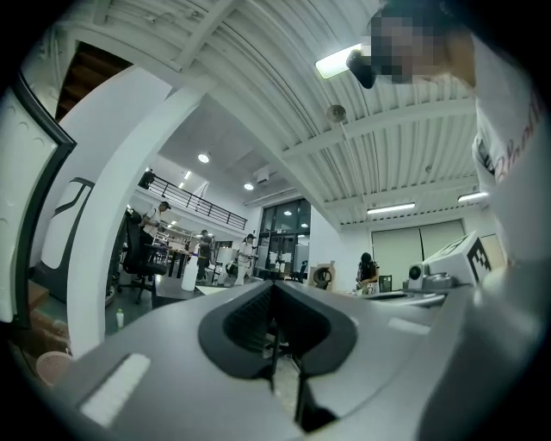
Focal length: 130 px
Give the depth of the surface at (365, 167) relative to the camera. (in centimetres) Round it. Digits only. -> 195
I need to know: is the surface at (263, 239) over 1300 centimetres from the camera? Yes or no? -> no
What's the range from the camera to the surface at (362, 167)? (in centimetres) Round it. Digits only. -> 196
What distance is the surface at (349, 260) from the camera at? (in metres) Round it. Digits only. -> 4.07
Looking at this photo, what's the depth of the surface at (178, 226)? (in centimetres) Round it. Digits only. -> 576
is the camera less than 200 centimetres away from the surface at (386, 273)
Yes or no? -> no
